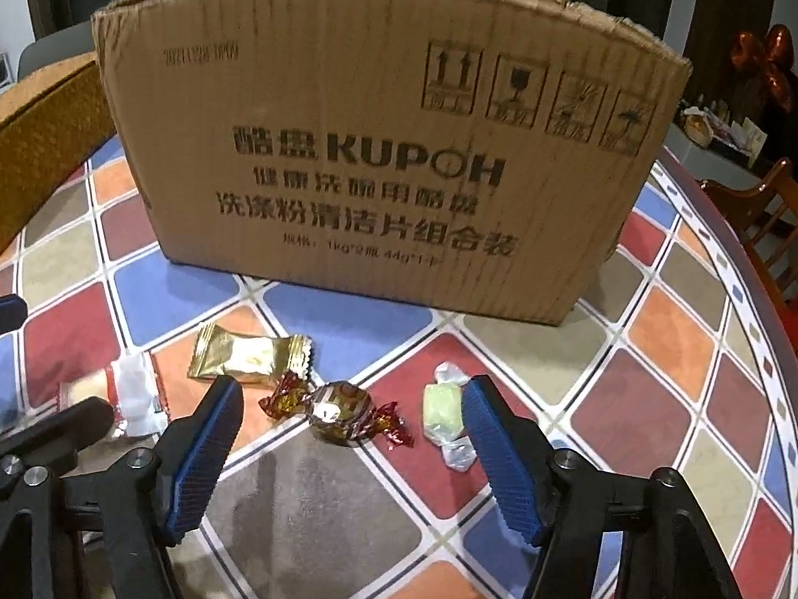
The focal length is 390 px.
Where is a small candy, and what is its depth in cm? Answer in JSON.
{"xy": [253, 359], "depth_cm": 16.8}
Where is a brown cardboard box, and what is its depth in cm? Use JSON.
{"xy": [428, 137], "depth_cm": 12.6}
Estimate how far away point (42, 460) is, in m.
0.081
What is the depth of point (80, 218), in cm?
25.2
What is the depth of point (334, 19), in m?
0.101
